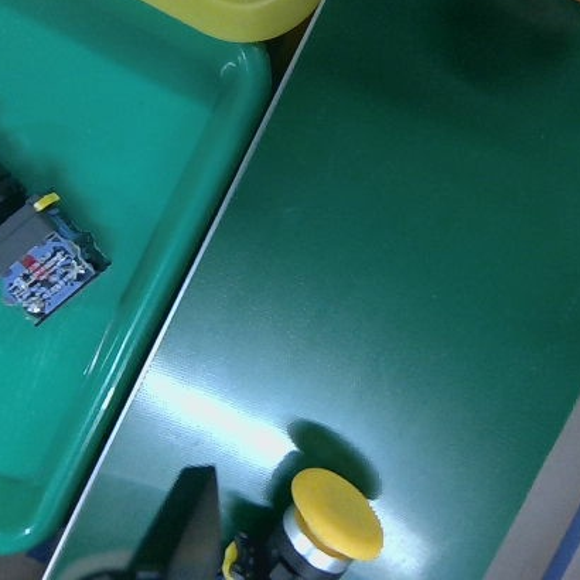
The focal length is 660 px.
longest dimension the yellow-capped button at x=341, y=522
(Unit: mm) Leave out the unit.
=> 39
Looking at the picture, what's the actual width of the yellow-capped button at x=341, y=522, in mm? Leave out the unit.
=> 24
